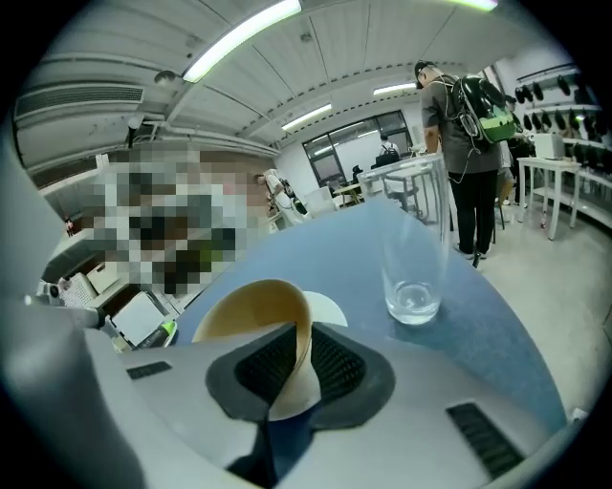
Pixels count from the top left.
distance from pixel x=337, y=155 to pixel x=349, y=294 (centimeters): 526.5
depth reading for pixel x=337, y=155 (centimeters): 424.7
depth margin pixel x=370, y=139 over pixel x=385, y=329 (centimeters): 358.0
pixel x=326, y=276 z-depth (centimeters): 24.3
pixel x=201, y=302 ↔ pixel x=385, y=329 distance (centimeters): 43.2
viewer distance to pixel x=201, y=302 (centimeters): 33.6
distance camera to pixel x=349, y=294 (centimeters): 18.5
